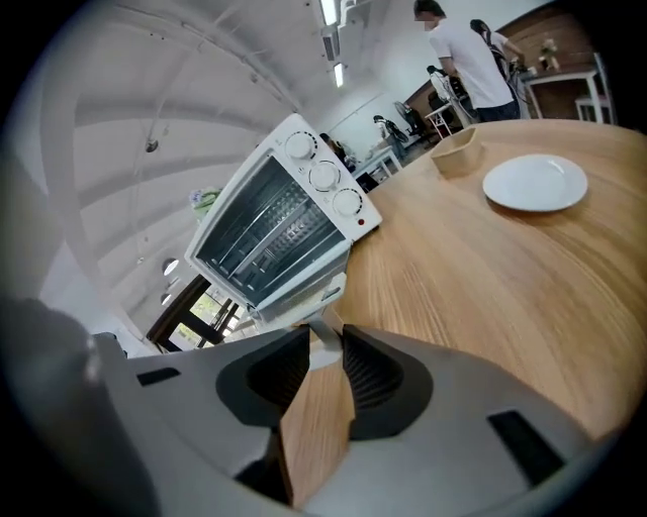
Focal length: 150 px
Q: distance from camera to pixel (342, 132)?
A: Roughly 4697 millimeters.
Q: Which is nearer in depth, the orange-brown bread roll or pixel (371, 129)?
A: I can't answer that: there isn't an orange-brown bread roll in the photo.
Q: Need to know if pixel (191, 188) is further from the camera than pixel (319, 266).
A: yes
